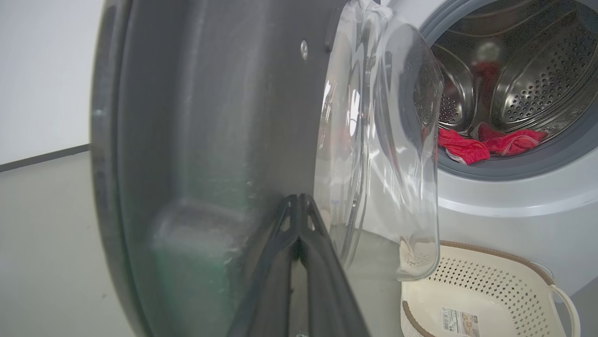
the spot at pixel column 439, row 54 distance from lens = 670 mm
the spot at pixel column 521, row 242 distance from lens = 479 mm
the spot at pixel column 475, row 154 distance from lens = 471 mm
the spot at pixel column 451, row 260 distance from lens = 569 mm
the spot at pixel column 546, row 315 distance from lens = 437 mm
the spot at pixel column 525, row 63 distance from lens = 575 mm
